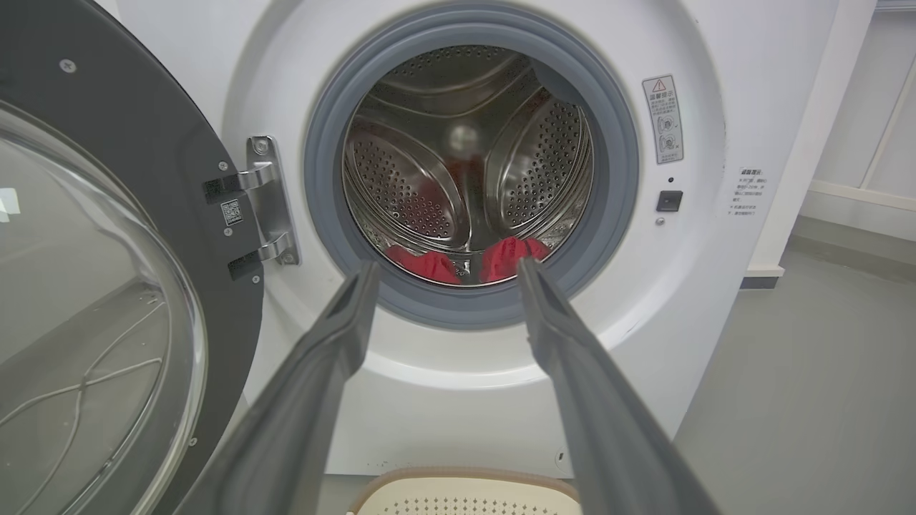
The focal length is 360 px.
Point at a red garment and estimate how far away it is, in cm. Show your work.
Pixel: (504, 254)
Edges: (481, 272), (538, 240)
Apparent span = √((538 − 481)² + (272 − 240)²) = 65 px
Physical span ≈ 10.2 cm
Distance from the camera = focal length × physical span ÷ apparent span = 360 × 10.2 ÷ 65 = 56.5 cm
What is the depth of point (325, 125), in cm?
34.2
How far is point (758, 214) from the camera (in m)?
0.35
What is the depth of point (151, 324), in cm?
25.4
